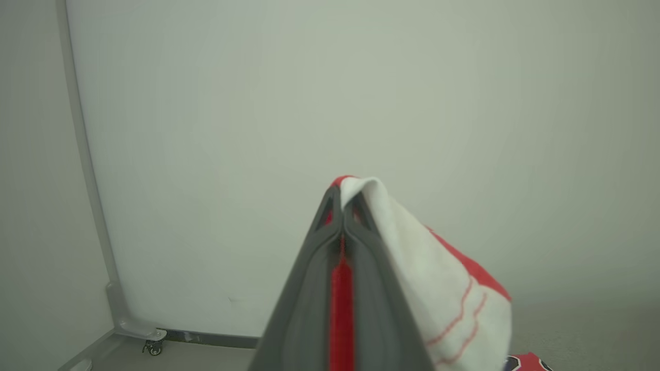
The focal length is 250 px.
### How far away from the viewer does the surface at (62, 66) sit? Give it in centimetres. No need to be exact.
The surface at (62, 66) sits about 71 cm away.

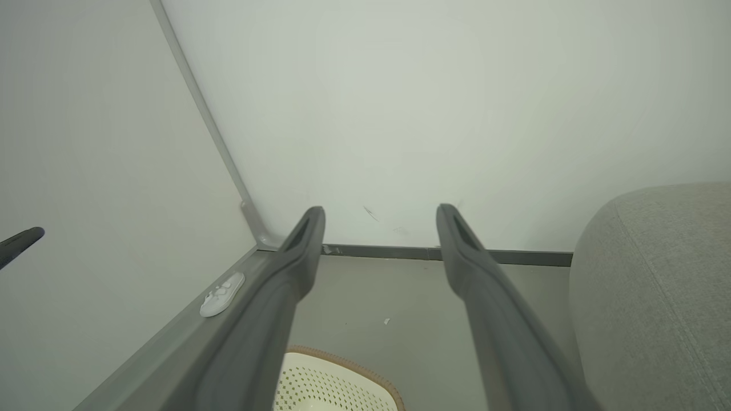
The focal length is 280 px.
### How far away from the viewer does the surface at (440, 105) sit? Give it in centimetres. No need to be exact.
The surface at (440, 105) sits about 60 cm away.

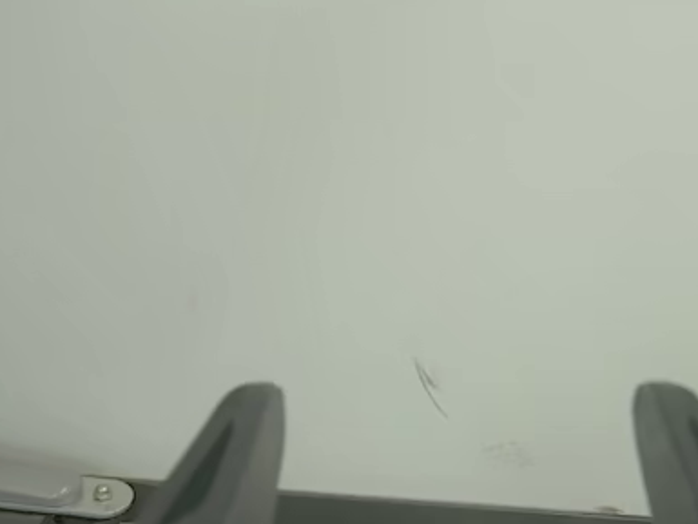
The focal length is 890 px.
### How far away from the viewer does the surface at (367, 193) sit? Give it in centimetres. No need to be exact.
The surface at (367, 193) sits about 68 cm away.

